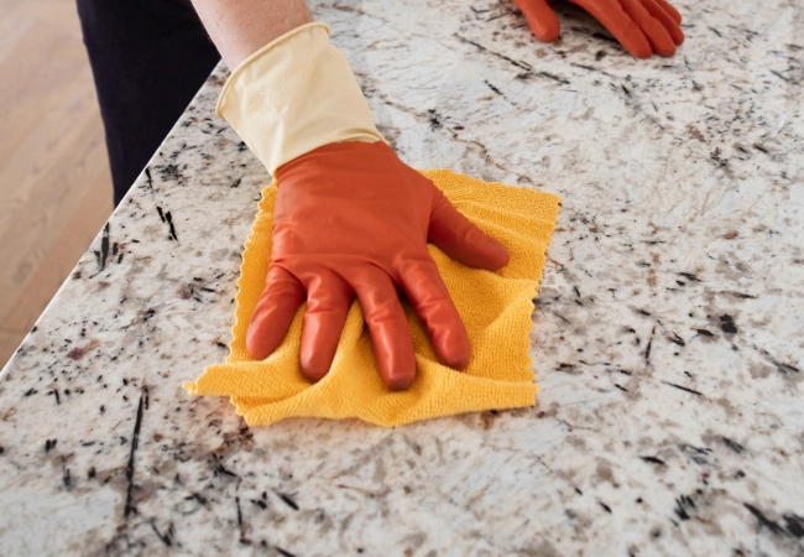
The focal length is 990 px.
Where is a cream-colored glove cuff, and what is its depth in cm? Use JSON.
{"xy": [296, 98], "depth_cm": 73.3}
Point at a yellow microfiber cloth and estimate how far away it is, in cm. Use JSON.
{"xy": [355, 355], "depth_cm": 64.2}
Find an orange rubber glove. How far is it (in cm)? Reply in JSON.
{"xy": [344, 213], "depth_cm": 69.5}
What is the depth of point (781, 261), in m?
0.716
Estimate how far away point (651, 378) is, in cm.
64.0
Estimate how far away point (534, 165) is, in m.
0.809
